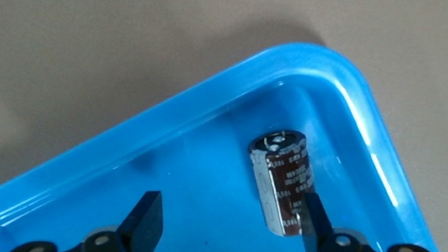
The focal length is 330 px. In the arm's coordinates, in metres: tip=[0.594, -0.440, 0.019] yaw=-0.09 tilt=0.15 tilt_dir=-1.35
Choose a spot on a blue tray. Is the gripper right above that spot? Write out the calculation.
Blue tray: at (183, 149)
Spot straight below the gripper: (231, 193)
Error right in the picture ≈ -0.026 m
Error up in the picture ≈ 0.029 m
Picture right, in the arm's axes = (cos(yaw), sin(yaw)) = (cos(-0.09), sin(-0.09)) = (0.996, -0.090)
Picture up, in the arm's axes = (-sin(yaw), cos(yaw)) = (0.090, 0.996)
Move = error right × picture right + error up × picture up = -0.026 × (0.996, -0.090) + 0.029 × (0.090, 0.996) = (-0.023, 0.031) m
Target = tip + move = (0.594, -0.440) + (-0.023, 0.031) = (0.571, -0.409) m
Distance to move = √((-0.023)² + 0.031²) = 0.039 m
Lined up (within 0.02 m)? 0.039 ≥ 0.02, so no
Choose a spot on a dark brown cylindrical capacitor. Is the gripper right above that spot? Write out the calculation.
Dark brown cylindrical capacitor: at (279, 155)
Spot straight below the gripper: (231, 193)
Error right in the picture ≈ 0.024 m
Error up in the picture ≈ 0.035 m
Picture right, in the arm's axes = (cos(yaw), sin(yaw)) = (cos(-0.09), sin(-0.09)) = (0.996, -0.090)
Picture up, in the arm's axes = (-sin(yaw), cos(yaw)) = (0.090, 0.996)
Move = error right × picture right + error up × picture up = 0.024 × (0.996, -0.090) + 0.035 × (0.090, 0.996) = (0.027, 0.033) m
Target = tip + move = (0.594, -0.440) + (0.027, 0.033) = (0.621, -0.407) m
Distance to move = √(0.027² + 0.033²) = 0.043 m
Lined up (within 0.02 m)? 0.043 ≥ 0.02, so no
